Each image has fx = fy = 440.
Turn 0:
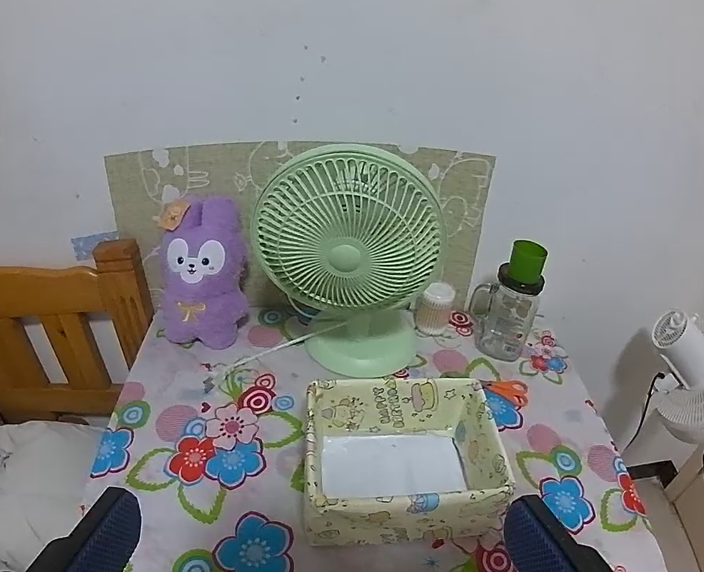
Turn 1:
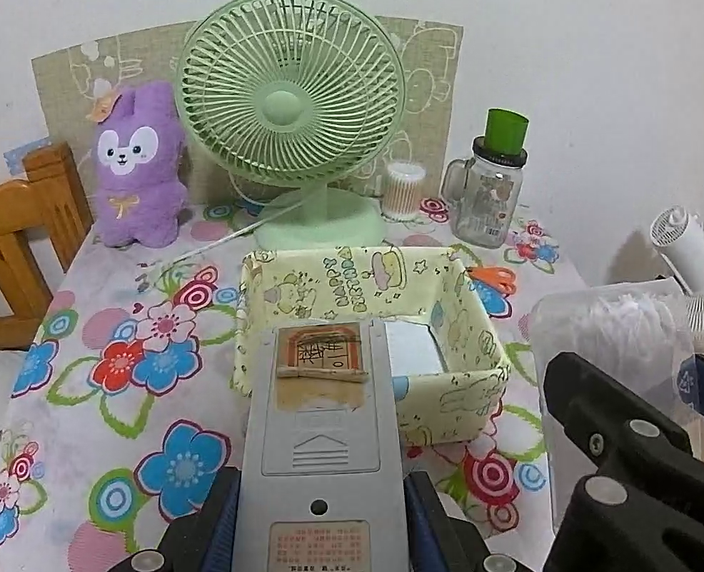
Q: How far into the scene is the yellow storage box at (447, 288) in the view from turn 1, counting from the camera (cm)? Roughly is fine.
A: It's roughly 41 cm from the lens.
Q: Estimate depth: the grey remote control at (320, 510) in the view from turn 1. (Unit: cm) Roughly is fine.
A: About 10 cm.
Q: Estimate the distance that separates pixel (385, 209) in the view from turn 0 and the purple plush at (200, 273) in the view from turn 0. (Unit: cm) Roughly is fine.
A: Just about 30 cm.
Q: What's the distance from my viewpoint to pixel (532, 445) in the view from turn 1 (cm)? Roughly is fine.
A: That's 36 cm.
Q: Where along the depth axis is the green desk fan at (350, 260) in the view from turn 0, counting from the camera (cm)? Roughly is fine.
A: Its depth is about 47 cm.
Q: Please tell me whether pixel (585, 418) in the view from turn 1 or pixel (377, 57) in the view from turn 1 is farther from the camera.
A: Pixel (377, 57) in the view from turn 1 is further away.
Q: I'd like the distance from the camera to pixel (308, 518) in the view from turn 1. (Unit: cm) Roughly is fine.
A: I'd say 9 cm.
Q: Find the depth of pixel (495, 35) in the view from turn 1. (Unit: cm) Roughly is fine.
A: The camera is 53 cm from pixel (495, 35) in the view from turn 1.
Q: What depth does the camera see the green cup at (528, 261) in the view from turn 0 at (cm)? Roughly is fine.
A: It's about 58 cm away.
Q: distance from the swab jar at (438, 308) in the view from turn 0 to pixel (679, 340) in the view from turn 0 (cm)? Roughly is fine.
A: Straight line: 49 cm.
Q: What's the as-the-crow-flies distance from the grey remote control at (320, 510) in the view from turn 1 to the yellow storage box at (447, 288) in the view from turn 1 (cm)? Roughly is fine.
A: Somewhere around 33 cm.
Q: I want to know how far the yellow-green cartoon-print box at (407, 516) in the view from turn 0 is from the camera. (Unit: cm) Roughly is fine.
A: 35 cm.
